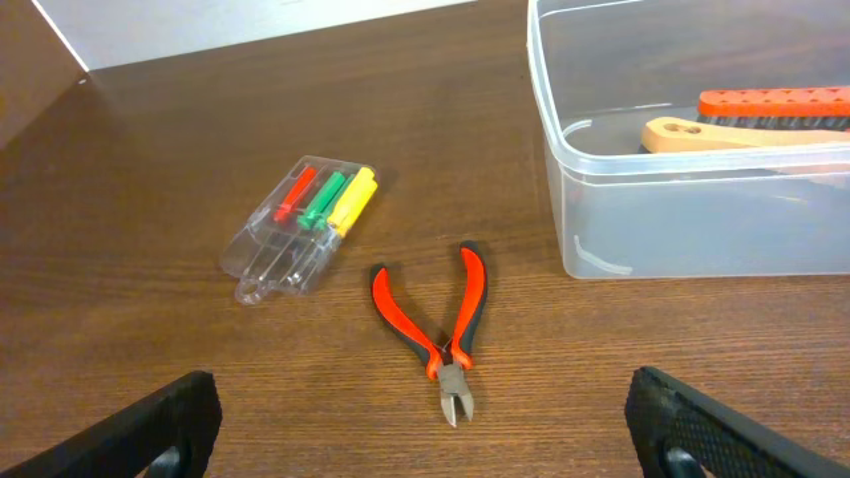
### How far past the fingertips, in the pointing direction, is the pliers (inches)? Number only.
3.9

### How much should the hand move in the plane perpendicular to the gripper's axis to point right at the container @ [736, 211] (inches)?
right by 5.5, up by 0.0

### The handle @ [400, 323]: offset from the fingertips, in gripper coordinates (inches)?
left by 0.5, down by 3.0, forward by 4.9

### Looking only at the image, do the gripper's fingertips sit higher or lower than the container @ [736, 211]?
lower

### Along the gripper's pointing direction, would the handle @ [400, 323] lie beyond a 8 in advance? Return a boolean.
false

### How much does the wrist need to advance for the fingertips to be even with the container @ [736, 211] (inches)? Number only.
4.2

